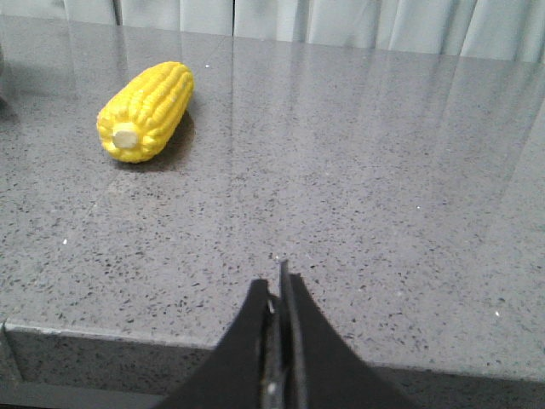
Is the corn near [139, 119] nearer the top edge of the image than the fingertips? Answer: yes
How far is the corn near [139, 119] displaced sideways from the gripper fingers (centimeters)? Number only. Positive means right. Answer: -9.2
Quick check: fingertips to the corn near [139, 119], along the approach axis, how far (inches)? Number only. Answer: 7.3
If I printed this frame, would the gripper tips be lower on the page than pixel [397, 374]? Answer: no
